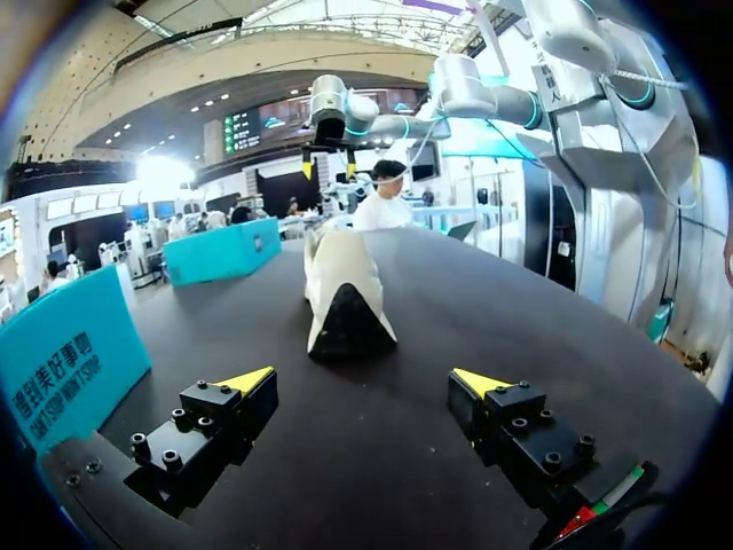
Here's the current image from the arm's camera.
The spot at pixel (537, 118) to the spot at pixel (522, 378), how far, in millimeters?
696 millimeters
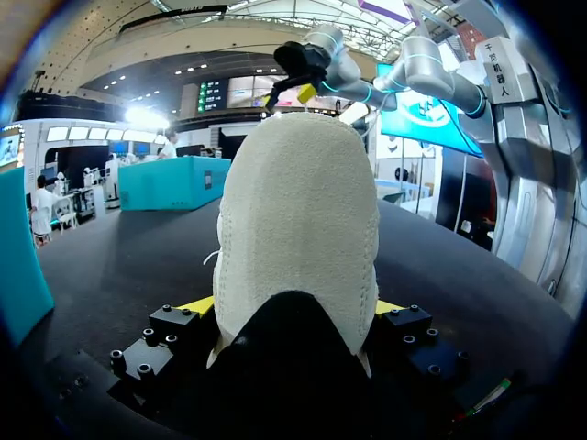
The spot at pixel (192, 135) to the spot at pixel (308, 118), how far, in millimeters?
6403 millimeters
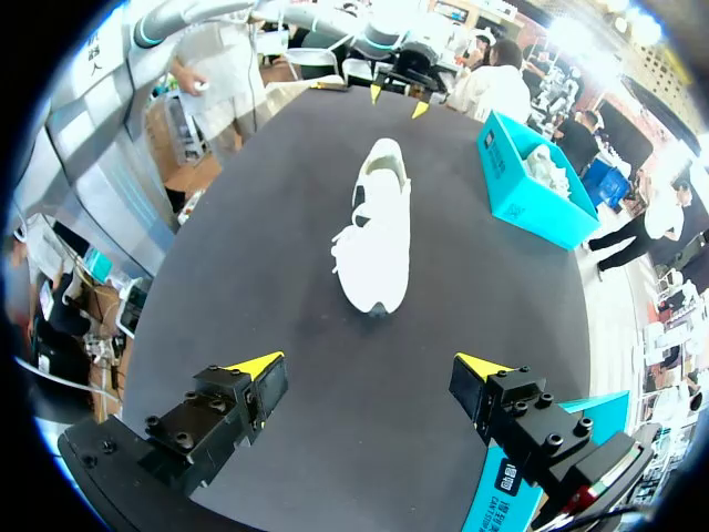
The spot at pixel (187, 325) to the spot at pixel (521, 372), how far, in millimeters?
414 millimeters
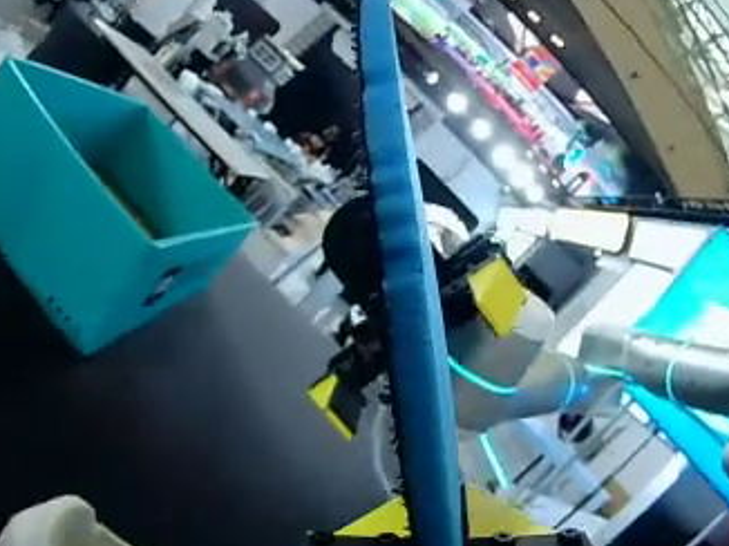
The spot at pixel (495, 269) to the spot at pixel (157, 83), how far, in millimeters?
2297 millimeters
